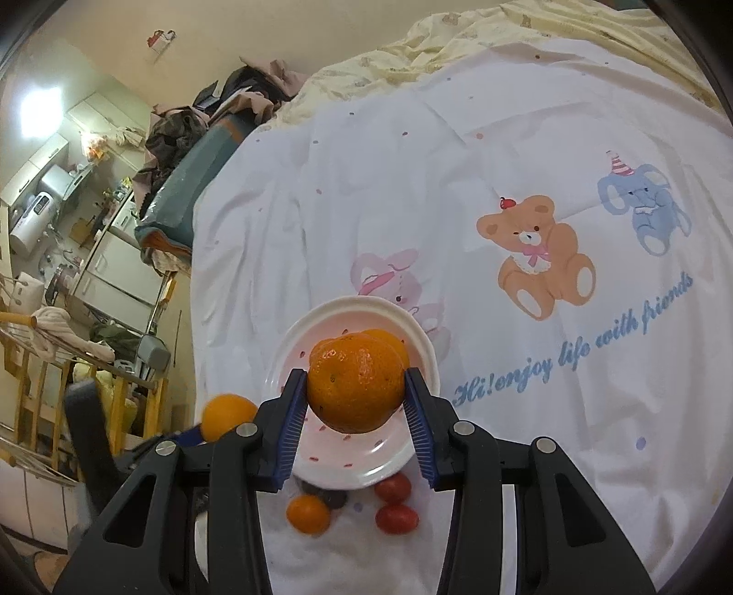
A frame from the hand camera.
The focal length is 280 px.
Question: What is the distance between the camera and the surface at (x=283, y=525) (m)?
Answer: about 0.232 metres

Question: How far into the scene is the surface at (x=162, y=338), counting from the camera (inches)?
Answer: about 71.6 inches

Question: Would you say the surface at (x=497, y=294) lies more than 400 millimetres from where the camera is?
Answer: no

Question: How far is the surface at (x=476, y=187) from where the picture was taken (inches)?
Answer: about 11.4 inches

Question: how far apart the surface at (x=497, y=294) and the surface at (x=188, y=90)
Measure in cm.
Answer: about 162.9 centimetres

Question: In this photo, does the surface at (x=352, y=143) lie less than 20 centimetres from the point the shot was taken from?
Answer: no

